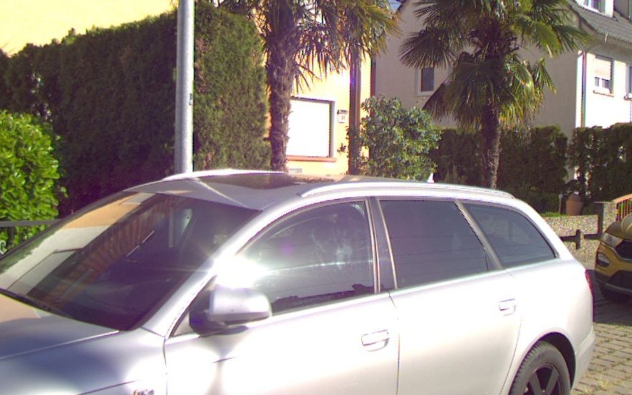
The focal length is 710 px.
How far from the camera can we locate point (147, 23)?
6881 millimetres

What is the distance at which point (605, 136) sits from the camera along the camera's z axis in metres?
18.0

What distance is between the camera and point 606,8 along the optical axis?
89.2ft

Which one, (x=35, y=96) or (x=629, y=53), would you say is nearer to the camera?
(x=35, y=96)

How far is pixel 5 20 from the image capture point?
36.3 ft

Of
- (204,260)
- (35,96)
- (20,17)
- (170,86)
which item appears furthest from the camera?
(20,17)

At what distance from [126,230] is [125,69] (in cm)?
464

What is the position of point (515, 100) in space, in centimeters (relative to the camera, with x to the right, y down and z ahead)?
(340, -159, 1231)

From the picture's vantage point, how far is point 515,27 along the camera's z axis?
12400 millimetres

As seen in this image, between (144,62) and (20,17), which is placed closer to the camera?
(144,62)

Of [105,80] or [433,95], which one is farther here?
[433,95]

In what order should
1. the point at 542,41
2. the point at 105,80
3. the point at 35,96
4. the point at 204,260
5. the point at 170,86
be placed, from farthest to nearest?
1. the point at 542,41
2. the point at 35,96
3. the point at 105,80
4. the point at 170,86
5. the point at 204,260

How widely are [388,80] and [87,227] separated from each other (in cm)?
2763

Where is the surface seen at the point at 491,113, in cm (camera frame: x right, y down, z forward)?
(311, -146, 1282)

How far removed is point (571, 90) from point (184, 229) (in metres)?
24.0

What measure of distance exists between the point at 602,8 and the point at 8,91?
2279 cm

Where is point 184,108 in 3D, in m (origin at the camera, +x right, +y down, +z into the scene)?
(-1.16, -0.75, 6.17)

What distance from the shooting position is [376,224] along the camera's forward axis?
3150 millimetres

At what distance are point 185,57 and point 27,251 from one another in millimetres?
3293

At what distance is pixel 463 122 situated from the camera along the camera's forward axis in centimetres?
1330

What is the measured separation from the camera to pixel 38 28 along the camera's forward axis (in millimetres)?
11416

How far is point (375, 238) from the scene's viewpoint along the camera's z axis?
322 centimetres

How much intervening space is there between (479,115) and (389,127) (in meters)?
3.60
